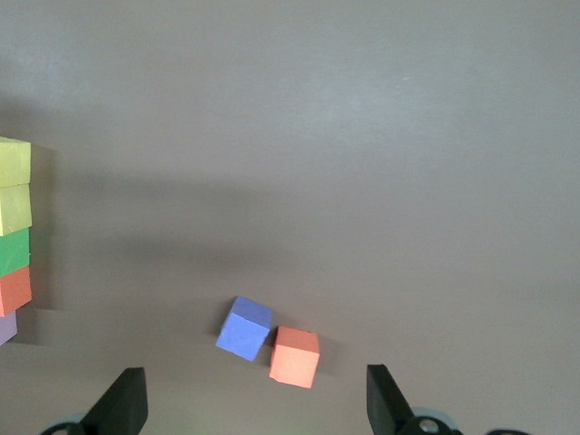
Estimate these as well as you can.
Query: Are my fingertips within 840 millimetres of the purple block at (246, 328)? (yes/no)
Result: yes
